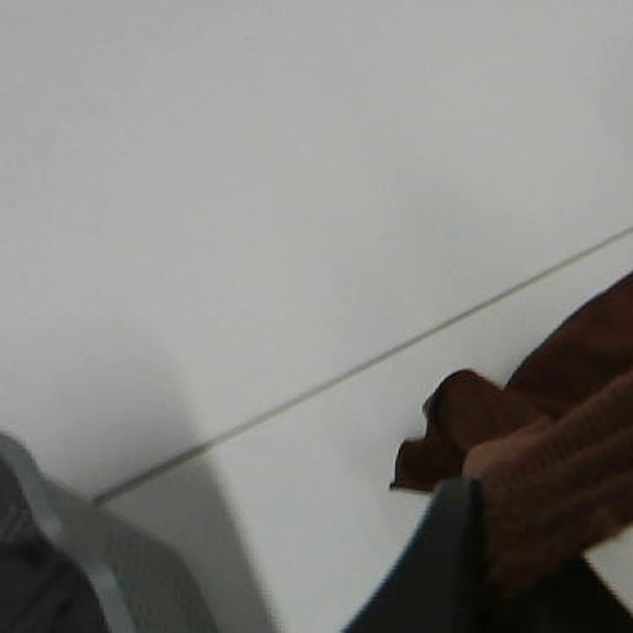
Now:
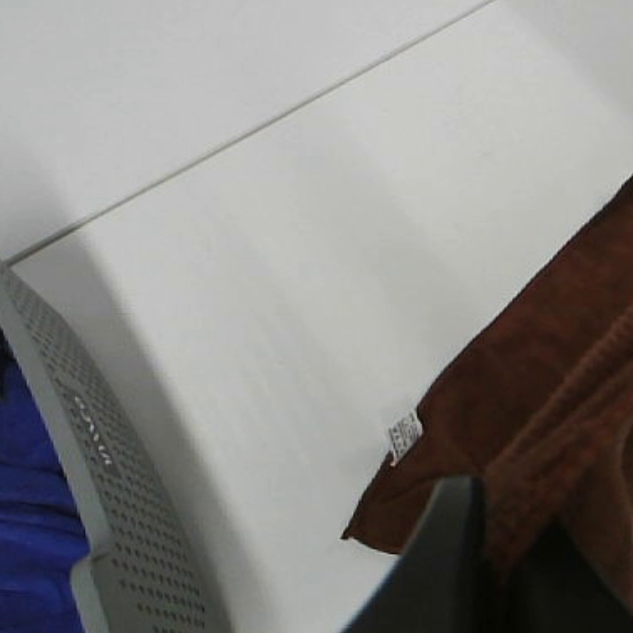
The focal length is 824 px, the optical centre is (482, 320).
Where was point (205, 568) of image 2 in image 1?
out of view
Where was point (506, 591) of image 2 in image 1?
on the gripper
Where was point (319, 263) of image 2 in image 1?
hidden
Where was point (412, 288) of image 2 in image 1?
hidden
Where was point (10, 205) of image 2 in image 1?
[131, 418]
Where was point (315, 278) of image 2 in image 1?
hidden
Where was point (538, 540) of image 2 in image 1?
on the gripper
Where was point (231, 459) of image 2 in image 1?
out of view
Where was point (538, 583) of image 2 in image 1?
on the gripper
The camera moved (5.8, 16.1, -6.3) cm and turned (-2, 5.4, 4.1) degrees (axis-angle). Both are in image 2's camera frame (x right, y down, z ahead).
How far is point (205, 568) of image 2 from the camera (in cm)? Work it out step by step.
Same point in image 1: out of view, so can't triangulate
Depth ~ 51.9 cm
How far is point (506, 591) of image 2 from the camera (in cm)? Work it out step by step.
Same point in image 1: it moves with the camera, so can't triangulate
Depth ~ 9.3 cm
